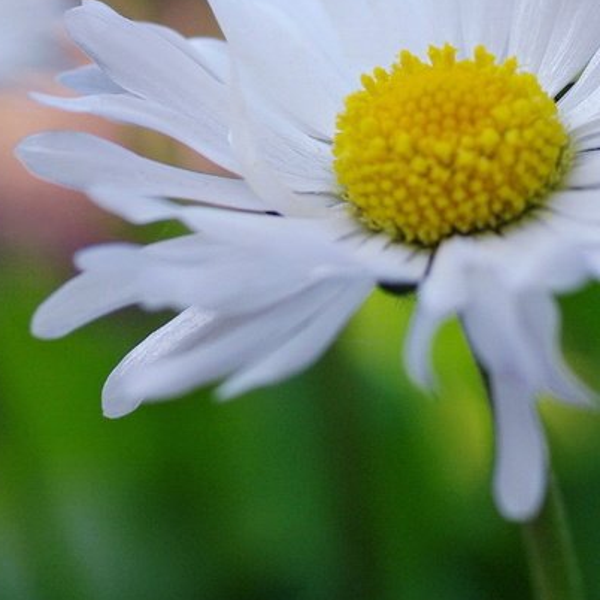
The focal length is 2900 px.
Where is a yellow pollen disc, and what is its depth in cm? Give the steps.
Pixel: (447, 147)
Edges: (336, 161), (563, 129)
Size in pixels = √((563 − 336)² + (161 − 129)²) = 229 px
True size ≈ 1.3 cm
Depth = focal length × true size / size in pixels = 2900 × 1.3 / 229 = 16.5 cm
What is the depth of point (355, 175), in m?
0.166
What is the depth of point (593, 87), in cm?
16.6
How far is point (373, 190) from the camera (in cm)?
16.5
